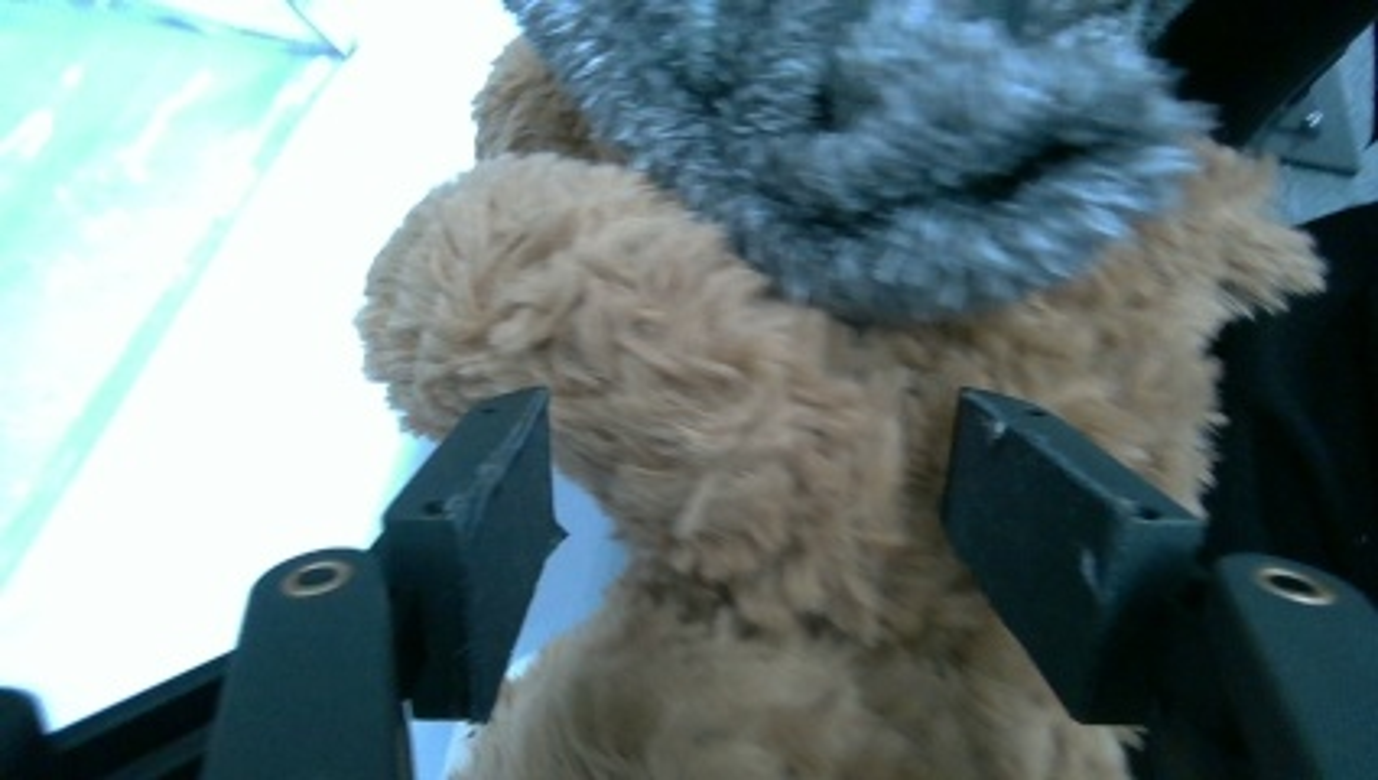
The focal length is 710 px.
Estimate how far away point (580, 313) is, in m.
0.097
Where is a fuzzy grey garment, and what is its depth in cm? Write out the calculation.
Location: (921, 147)
Edge pixels: (632, 160), (1191, 160)
Size in pixels = 1191 - 632 = 559 px
True size ~ 8.1 cm
Distance = focal length * true size / size in pixels = 710 * 8.1 / 559 = 10.3 cm
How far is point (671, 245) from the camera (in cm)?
11.4
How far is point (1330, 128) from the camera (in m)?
1.120
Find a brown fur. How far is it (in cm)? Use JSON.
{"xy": [797, 651], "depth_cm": 10.2}
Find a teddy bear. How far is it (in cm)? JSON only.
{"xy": [732, 261], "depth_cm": 11.5}
